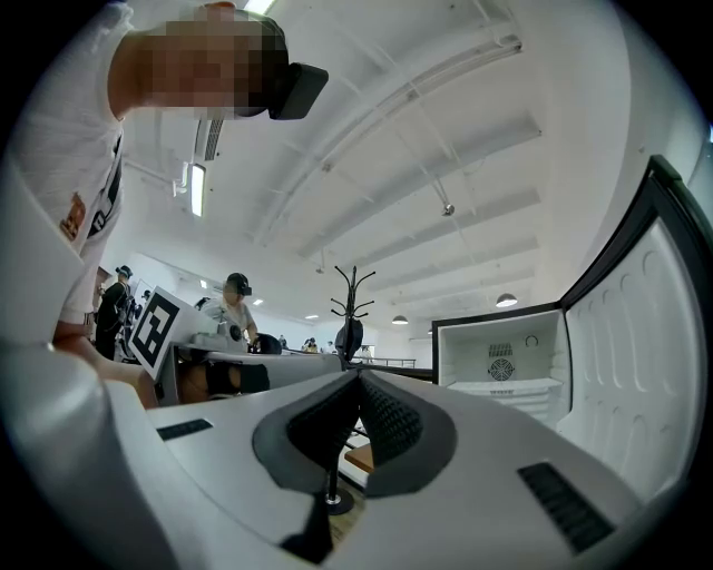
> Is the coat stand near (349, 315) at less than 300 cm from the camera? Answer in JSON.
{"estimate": true}
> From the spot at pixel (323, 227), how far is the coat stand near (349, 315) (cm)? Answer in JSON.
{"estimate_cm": 330.2}
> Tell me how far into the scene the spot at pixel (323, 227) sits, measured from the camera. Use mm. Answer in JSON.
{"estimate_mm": 4208}
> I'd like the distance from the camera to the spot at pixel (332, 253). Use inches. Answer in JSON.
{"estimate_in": 200.2}
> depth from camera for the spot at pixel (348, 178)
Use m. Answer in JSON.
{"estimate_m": 3.006}
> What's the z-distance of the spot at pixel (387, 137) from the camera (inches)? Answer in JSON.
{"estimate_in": 89.3}
